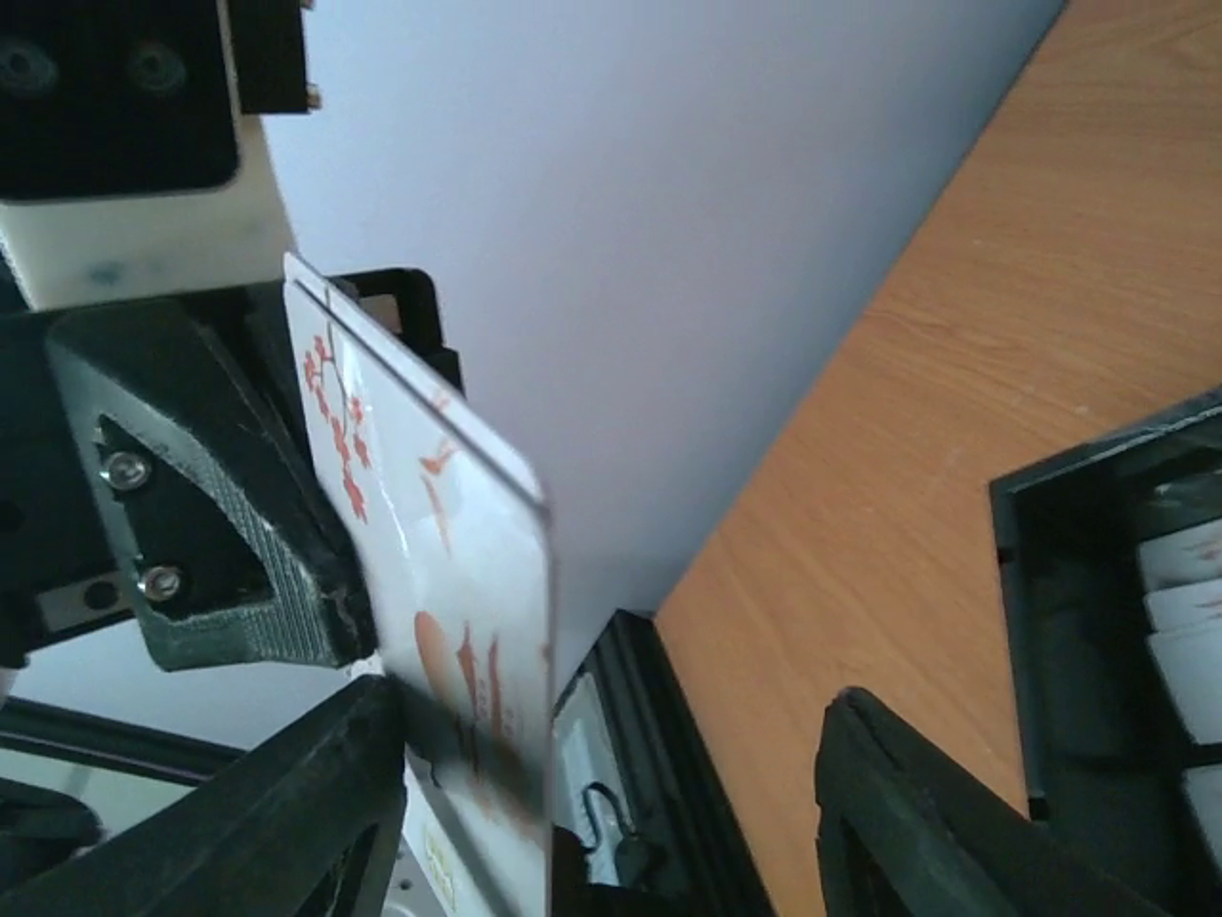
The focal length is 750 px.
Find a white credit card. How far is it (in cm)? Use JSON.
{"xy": [1180, 558], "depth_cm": 28.4}
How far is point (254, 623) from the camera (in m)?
0.104
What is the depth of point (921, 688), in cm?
38.2
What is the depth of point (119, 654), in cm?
63.7
